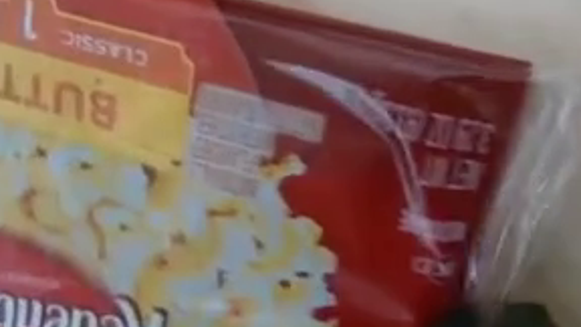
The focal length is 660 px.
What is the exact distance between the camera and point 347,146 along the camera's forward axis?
95 millimetres

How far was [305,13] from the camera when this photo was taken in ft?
0.319

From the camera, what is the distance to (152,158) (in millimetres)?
106

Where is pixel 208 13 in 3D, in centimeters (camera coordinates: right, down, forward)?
(-1.1, -2.1, 10.0)

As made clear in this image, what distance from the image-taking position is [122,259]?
0.110m

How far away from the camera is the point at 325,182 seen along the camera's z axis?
0.317ft

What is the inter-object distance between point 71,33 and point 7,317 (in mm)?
49

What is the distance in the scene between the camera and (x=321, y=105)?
0.313 ft

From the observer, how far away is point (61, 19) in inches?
4.28

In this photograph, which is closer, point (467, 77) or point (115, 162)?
point (467, 77)

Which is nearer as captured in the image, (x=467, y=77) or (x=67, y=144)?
(x=467, y=77)

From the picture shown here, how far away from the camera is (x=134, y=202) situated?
0.353ft

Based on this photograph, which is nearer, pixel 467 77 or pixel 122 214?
pixel 467 77

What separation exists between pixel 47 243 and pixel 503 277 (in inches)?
2.88

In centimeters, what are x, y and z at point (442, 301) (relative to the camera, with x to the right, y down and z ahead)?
(2.2, 2.0, 9.4)

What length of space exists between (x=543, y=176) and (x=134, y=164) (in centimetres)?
6.2

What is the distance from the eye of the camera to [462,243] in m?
0.092

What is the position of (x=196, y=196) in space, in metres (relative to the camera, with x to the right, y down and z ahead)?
(-0.014, 0.005, 0.104)

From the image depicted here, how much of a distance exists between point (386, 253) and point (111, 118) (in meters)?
0.047

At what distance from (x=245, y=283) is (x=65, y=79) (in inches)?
1.63

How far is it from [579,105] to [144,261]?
0.071m
